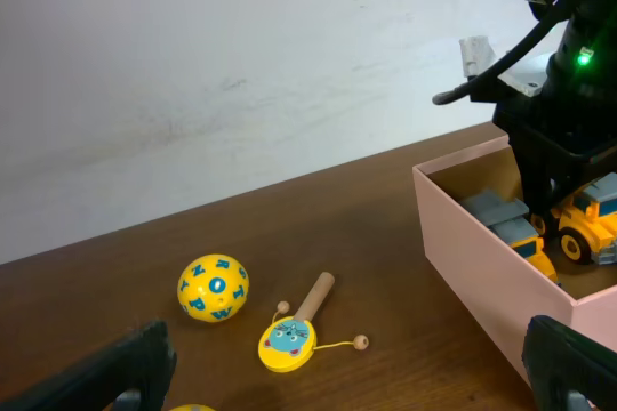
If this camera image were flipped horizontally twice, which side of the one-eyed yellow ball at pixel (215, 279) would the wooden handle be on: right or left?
Right
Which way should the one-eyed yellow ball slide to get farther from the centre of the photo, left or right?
Left
